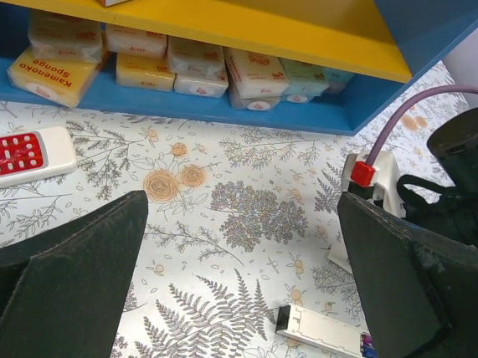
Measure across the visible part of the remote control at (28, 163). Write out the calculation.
True size ≈ 5.0 cm
Edge pixels: (22, 133), (32, 180)
Size in pixels = √((32 − 22)² + (180 − 133)²) = 48 px
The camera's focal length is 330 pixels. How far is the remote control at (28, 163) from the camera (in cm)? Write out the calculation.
Depth = focal length × true size / size in pixels = 330 × 5.0 / 48 = 34.4 cm
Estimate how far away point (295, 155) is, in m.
0.478
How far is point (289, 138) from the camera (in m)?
0.490
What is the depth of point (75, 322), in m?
0.089
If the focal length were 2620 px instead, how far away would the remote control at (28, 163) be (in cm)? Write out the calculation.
Depth = focal length × true size / size in pixels = 2620 × 5.0 / 48 = 272.9 cm
